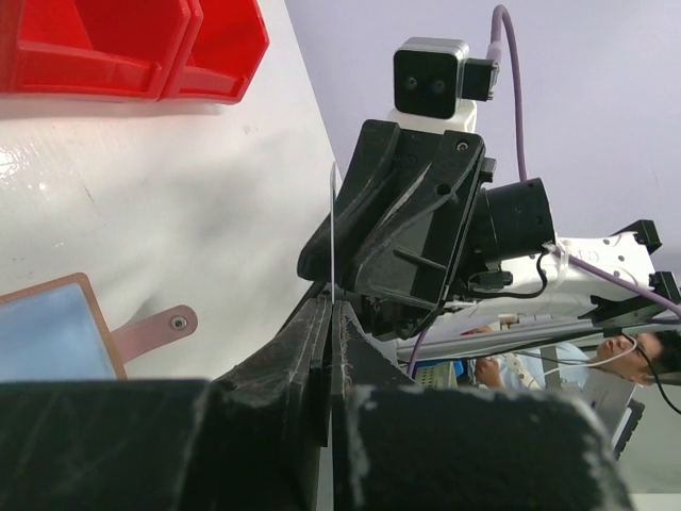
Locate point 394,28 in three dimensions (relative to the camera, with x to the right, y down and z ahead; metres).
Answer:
(0.079, -0.371, 0.663)

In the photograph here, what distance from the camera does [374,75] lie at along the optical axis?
69.8 cm

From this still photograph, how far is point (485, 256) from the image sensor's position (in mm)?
315

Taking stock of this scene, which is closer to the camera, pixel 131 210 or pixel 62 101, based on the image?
pixel 62 101

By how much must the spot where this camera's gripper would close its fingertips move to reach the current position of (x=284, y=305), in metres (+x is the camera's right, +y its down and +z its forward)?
(-0.063, 0.034, 0.317)

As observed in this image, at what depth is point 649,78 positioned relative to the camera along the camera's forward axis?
0.632 meters

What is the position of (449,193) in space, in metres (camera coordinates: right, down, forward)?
(0.055, -0.035, 0.220)

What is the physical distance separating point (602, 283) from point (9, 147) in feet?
1.567

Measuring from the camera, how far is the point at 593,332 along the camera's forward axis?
2.378 ft

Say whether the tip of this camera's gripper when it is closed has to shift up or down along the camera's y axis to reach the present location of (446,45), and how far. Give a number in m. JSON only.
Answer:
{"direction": "up", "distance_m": 0.147}

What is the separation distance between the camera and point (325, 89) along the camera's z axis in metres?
0.724

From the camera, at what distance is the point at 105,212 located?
0.883 ft

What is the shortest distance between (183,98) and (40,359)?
8.12 inches

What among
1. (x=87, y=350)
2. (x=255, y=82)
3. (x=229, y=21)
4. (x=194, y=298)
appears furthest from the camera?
(x=255, y=82)

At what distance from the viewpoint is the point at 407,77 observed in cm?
26.0

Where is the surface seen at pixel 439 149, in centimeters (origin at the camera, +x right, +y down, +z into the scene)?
(5.3, -6.2, 23.4)

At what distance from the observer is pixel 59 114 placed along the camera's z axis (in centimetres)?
25.1

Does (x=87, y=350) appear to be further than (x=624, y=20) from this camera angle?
No

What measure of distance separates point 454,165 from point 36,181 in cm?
23.2

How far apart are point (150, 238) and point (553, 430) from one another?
31.3 cm

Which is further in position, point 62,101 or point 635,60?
point 635,60

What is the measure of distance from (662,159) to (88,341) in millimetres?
827

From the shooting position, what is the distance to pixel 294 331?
106 millimetres

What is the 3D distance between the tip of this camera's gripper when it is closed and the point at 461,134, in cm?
14.2

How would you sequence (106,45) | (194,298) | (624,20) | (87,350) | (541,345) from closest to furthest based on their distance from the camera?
(87,350)
(106,45)
(194,298)
(624,20)
(541,345)

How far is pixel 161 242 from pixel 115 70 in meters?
0.118

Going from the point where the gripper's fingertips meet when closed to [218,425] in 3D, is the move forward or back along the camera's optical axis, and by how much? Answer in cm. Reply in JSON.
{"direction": "back", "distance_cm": 11.1}
